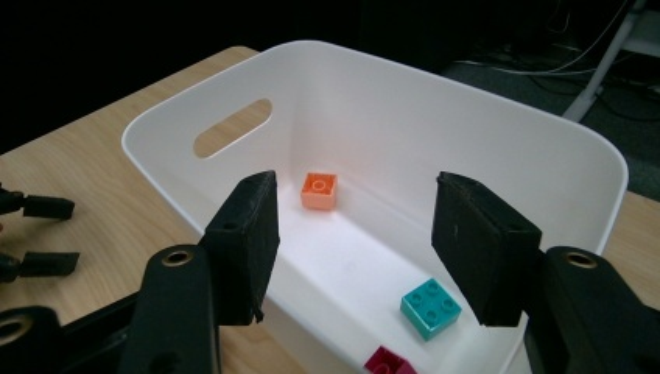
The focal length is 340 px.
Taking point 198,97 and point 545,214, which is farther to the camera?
point 198,97

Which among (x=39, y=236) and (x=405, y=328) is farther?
(x=39, y=236)

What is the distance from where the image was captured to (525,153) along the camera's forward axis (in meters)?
0.216

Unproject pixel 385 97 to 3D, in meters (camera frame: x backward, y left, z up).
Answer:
(-0.273, -0.045, 0.072)

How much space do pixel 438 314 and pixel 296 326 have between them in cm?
15.0

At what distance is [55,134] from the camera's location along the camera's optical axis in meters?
0.490

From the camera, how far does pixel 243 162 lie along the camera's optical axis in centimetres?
31.5

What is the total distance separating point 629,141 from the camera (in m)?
1.375

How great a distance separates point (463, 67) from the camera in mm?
1865

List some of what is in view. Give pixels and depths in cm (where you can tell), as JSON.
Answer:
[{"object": "teal brick", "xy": [430, 307], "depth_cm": 24.8}, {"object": "magenta brick", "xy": [389, 363]}, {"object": "orange brick", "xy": [321, 190], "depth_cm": 33.3}, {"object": "white bin", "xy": [544, 147], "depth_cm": 20.6}]

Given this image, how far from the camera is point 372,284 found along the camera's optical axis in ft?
0.947

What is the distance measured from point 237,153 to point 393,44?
129.5cm

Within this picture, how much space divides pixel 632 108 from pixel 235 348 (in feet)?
6.478

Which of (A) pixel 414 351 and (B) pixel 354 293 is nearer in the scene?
(A) pixel 414 351

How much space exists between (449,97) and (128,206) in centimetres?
35.1

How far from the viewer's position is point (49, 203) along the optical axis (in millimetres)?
350

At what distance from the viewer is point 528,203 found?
0.752ft

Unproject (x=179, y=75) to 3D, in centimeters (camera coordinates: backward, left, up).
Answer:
(-58.8, 26.1, 19.4)
